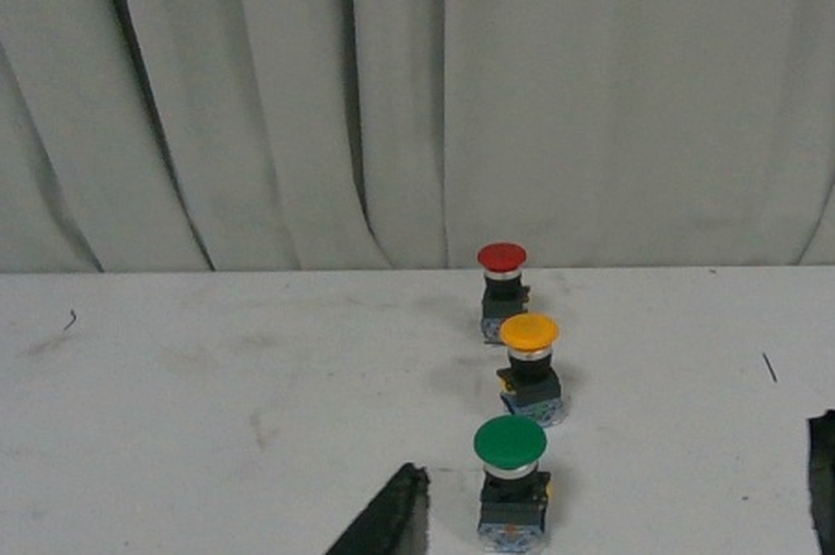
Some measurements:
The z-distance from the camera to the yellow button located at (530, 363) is 19 inches.
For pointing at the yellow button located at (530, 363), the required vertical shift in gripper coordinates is down.
